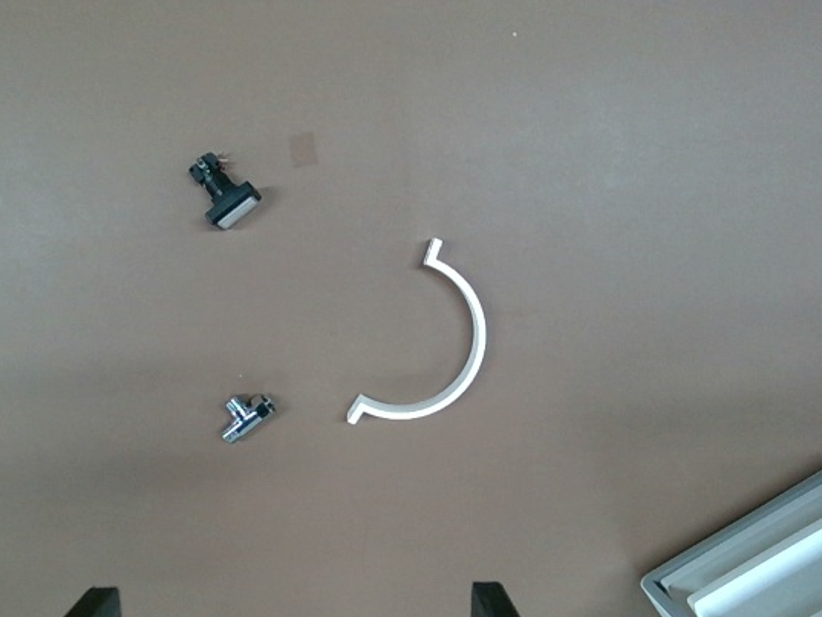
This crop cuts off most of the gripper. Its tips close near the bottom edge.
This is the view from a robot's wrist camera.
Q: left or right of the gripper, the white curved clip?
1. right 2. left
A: 1.
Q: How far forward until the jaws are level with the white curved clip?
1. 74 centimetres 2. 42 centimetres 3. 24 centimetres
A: 2.
